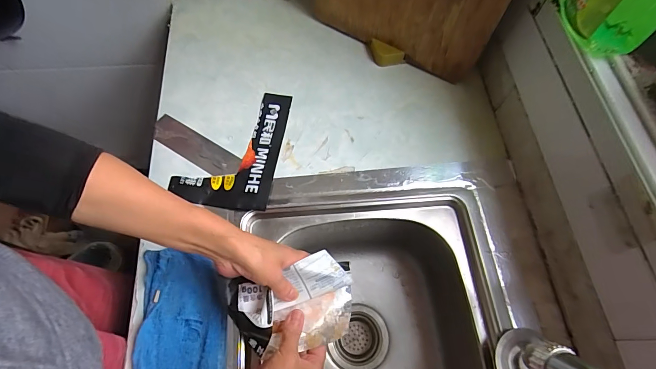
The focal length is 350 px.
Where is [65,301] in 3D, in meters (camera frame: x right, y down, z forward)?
(-0.270, 0.121, 0.359)

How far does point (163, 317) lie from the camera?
1.487 ft

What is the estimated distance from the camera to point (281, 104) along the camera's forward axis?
23.63 inches

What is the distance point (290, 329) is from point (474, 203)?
0.335 metres

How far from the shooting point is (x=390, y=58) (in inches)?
25.64

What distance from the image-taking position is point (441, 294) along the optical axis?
25.12 inches

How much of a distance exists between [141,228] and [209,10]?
1.694ft

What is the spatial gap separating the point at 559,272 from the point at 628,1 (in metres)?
0.336

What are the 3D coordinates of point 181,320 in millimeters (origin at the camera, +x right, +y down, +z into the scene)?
(-191, 176, 452)

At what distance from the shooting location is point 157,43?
786mm

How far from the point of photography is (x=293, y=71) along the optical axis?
0.639 m

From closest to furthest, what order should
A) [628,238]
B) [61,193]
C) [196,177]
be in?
[61,193], [628,238], [196,177]

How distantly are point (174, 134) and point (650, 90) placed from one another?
670 mm

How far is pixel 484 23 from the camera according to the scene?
53.0 centimetres

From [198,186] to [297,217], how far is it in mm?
158

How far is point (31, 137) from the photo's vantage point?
28.9 cm

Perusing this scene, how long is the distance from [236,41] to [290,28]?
0.108 m

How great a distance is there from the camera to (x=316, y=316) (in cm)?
45.8

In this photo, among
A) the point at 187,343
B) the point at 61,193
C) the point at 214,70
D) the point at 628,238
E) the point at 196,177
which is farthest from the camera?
the point at 214,70

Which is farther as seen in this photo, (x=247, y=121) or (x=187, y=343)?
(x=247, y=121)

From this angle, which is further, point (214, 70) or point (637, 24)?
point (214, 70)

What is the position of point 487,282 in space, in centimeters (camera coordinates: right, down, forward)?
(23.0, 14.1, 50.2)

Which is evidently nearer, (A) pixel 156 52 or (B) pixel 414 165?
(B) pixel 414 165
